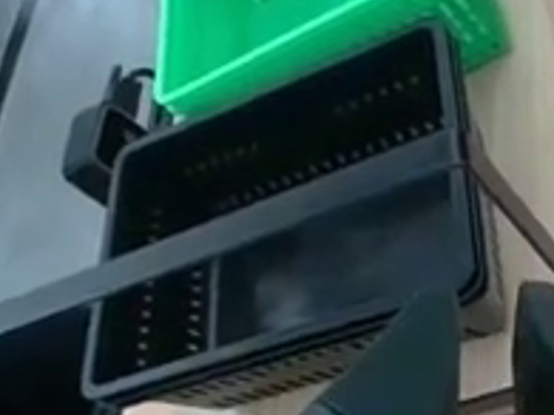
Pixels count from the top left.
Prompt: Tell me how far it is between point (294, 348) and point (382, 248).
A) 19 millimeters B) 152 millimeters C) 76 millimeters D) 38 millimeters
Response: C) 76 millimeters

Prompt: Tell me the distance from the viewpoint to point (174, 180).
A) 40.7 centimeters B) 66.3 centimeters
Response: A) 40.7 centimeters

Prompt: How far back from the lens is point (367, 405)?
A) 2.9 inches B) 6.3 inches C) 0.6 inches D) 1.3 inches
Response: A) 2.9 inches

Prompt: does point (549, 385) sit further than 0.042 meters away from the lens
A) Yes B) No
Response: A) Yes

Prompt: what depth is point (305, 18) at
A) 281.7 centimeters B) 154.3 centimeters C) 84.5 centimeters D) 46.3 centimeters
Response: D) 46.3 centimeters

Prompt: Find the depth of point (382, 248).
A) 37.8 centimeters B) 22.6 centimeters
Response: A) 37.8 centimeters

